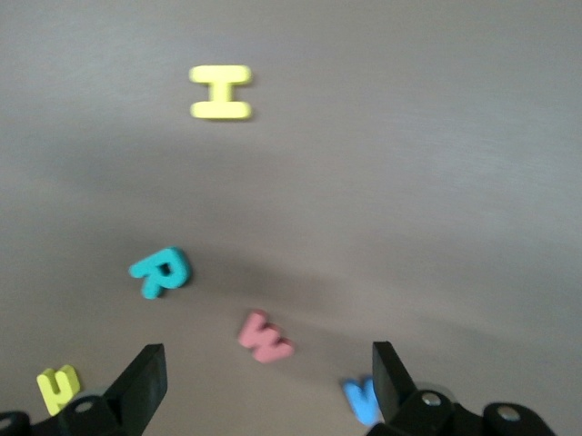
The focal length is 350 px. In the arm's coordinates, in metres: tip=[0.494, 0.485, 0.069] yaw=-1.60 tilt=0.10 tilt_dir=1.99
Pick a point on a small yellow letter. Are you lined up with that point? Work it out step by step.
Small yellow letter: pixel (221, 77)
Where the gripper would land: (285, 293)
Error right in the picture ≈ -0.035 m
Error up in the picture ≈ 0.134 m
Picture right, in the arm's axes = (cos(yaw), sin(yaw)) = (cos(-1.60), sin(-1.60)) = (-0.029, -1.000)
Picture up, in the arm's axes = (-sin(yaw), cos(yaw)) = (1.000, -0.029)
Move = error right · picture right + error up · picture up = -0.035 · (-0.029, -1.000) + 0.134 · (1.000, -0.029) = (0.135, 0.031) m
Target = tip + move = (0.494, 0.485) + (0.135, 0.031) = (0.629, 0.516) m
Length of the move = √(0.135² + 0.031²) = 0.139 m
Lined up (within 0.02 m)? 0.139 ≥ 0.02, so no
